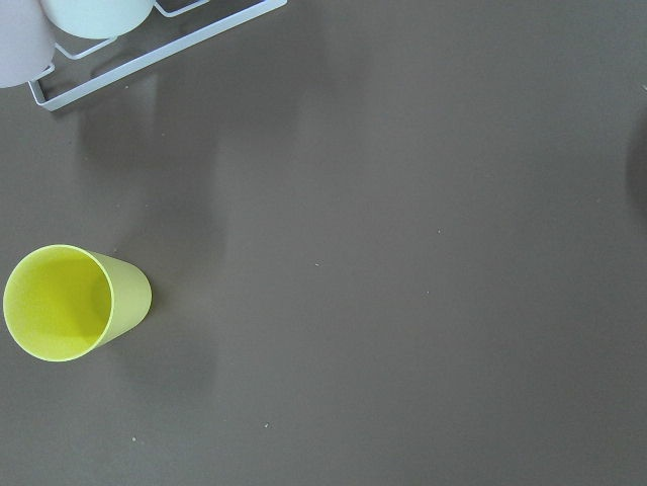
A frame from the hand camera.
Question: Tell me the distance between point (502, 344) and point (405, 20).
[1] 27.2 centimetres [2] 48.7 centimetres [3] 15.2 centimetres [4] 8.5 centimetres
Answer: [1] 27.2 centimetres

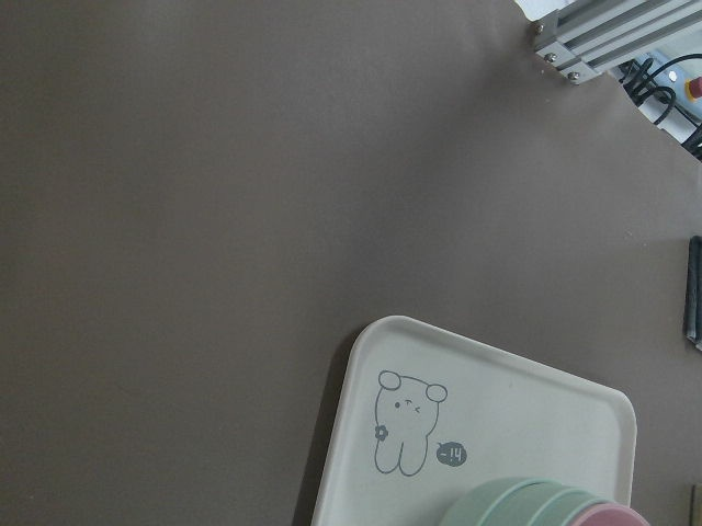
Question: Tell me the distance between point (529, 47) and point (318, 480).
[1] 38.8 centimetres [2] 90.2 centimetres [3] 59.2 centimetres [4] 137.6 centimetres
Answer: [1] 38.8 centimetres

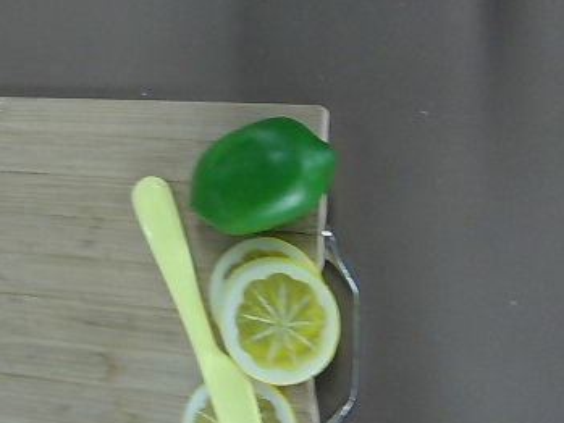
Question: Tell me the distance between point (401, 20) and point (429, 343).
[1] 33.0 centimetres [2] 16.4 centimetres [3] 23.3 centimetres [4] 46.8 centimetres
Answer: [2] 16.4 centimetres

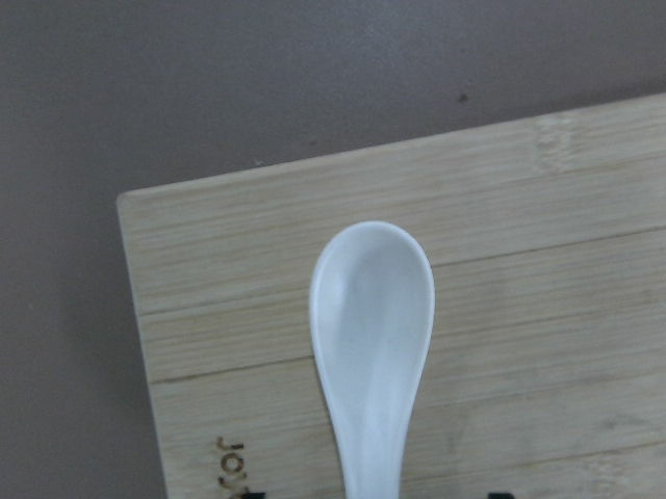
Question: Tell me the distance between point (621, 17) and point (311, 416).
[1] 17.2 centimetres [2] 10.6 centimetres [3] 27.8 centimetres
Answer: [1] 17.2 centimetres

